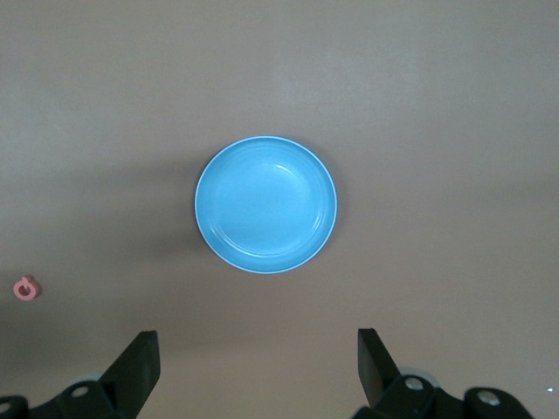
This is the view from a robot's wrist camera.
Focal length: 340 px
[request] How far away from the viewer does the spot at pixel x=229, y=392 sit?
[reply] 0.570 m
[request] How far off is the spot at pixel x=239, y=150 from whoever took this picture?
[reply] 0.463 m
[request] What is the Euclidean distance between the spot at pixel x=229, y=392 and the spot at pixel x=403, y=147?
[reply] 0.486 m
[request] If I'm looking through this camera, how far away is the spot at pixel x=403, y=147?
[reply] 0.480 m
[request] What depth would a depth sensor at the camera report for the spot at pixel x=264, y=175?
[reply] 0.480 m
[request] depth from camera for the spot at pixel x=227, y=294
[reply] 0.528 m
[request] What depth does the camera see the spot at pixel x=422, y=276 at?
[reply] 0.528 m
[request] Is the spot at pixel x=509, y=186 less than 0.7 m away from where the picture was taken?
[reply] yes
